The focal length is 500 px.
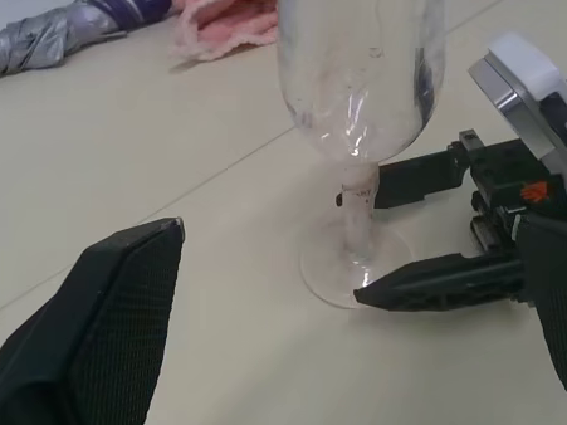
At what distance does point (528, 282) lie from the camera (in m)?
0.10

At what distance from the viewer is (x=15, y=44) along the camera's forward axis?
49.9cm

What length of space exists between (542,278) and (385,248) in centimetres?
20.3

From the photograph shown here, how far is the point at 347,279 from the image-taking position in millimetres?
280

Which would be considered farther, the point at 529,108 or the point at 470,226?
the point at 470,226

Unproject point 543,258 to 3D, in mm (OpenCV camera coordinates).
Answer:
(49, 9, 91)

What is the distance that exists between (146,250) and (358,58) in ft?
0.38

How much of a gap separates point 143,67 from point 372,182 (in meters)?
0.35

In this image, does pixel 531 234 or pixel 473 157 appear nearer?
pixel 531 234

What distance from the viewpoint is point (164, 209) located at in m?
0.34

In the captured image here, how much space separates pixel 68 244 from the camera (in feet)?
1.06

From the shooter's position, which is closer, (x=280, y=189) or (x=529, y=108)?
(x=529, y=108)

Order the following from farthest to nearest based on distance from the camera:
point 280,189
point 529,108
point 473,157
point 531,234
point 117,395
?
point 280,189 → point 473,157 → point 529,108 → point 531,234 → point 117,395

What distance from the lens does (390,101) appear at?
0.592ft

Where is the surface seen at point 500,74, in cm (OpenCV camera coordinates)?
(8.8, -5.6, 19.3)

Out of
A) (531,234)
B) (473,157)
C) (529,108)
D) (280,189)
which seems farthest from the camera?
(280,189)

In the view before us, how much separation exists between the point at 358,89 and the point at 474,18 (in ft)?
1.38

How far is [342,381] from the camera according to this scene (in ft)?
0.78

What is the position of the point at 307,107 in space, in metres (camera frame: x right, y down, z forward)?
(0.009, -0.040, 0.188)

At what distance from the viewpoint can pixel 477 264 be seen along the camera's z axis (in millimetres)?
216

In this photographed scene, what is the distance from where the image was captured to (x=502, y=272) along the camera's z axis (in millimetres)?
214

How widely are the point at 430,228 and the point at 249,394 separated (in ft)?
0.48

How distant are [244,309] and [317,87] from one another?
0.14 meters
